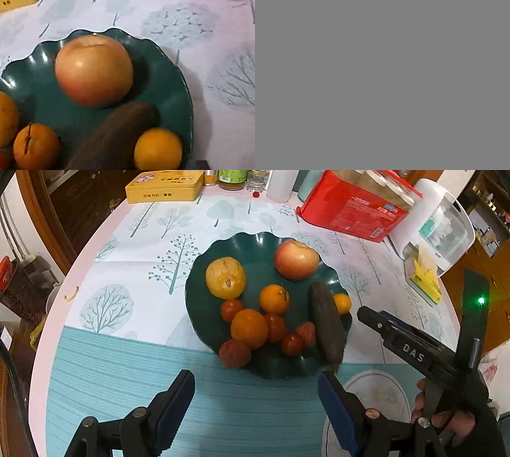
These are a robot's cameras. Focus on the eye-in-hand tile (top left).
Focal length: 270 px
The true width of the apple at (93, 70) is 6.4 cm.
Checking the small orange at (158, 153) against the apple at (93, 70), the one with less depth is the small orange.
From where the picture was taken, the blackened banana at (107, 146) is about 16.8 cm away.
